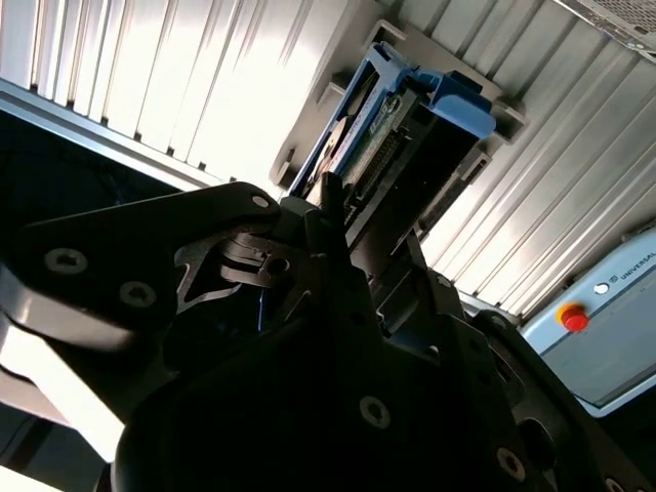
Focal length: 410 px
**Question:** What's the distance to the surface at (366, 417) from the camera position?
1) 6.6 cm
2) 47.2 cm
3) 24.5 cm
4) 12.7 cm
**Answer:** 1

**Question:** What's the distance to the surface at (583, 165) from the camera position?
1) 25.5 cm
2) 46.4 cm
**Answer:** 2

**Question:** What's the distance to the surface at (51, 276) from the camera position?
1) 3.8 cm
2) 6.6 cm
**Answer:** 2

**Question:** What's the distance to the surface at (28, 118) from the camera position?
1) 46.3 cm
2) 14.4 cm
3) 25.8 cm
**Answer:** 1

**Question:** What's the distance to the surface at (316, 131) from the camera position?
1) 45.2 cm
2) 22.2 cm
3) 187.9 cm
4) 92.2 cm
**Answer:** 1

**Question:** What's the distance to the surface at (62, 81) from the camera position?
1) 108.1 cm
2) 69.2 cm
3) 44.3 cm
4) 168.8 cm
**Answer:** 3

